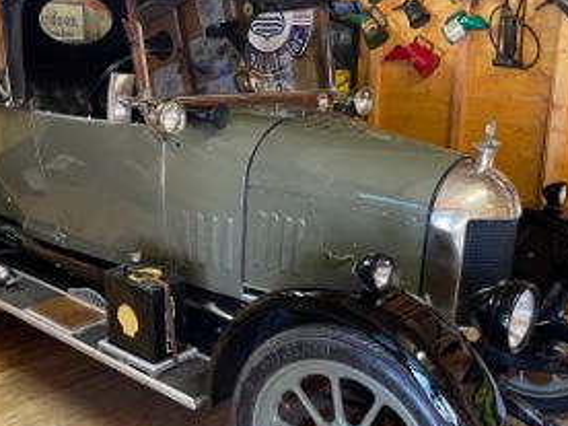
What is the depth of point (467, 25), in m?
3.581
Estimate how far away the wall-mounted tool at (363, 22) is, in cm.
395.9
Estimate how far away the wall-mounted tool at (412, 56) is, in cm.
378.9
